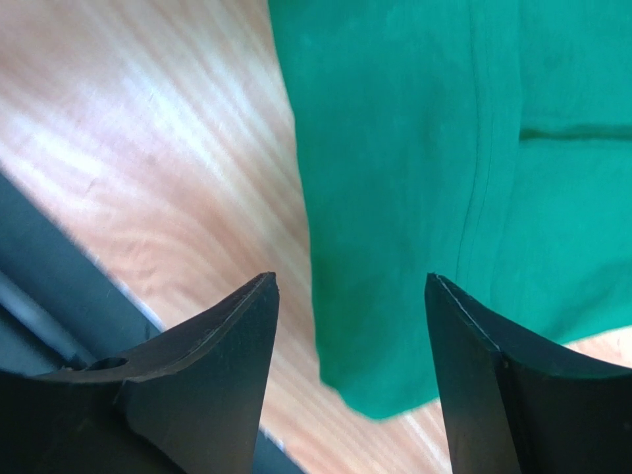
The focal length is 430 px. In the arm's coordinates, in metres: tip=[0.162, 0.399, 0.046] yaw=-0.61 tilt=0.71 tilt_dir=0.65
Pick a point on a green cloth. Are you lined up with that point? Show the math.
Green cloth: at (538, 135)
Spot straight below the gripper: (333, 261)
Gap right in the image ≈ 0.092 m
Gap up in the image ≈ 0.051 m
Image right, in the arm's axes = (cos(yaw), sin(yaw)) = (cos(-0.61), sin(-0.61)) = (0.820, -0.573)
Image up, in the arm's axes = (-sin(yaw), cos(yaw)) = (0.573, 0.820)
Move = gap right × image right + gap up × image up = 0.092 × (0.820, -0.573) + 0.051 × (0.573, 0.820) = (0.105, -0.011) m
Goal = tip + move = (0.162, 0.399) + (0.105, -0.011) = (0.267, 0.388) m
Length of the move = √(0.105² + (-0.011)²) = 0.106 m
Lined up (within 0.02 m)? 0.106 ≥ 0.02, so no
